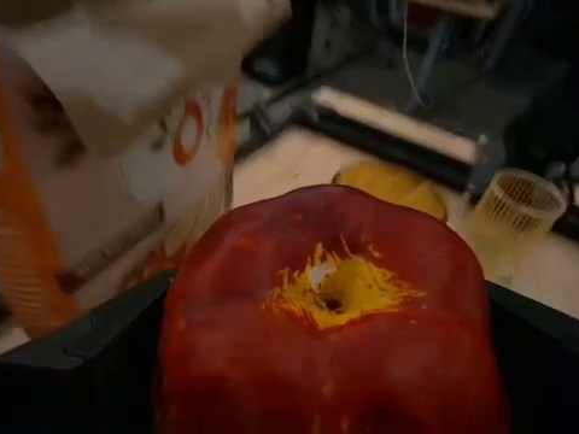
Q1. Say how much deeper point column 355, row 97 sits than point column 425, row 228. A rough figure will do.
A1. 2923mm

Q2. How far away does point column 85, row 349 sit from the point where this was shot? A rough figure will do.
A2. 61mm

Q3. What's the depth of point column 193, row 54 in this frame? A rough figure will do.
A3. 179mm

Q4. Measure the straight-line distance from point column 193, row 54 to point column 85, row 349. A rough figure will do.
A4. 152mm

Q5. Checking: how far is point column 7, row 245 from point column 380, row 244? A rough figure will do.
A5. 169mm

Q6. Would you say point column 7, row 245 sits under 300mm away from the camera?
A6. yes

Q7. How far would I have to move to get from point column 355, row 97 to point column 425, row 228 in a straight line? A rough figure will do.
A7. 3101mm

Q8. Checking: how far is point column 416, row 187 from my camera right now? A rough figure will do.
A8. 329mm

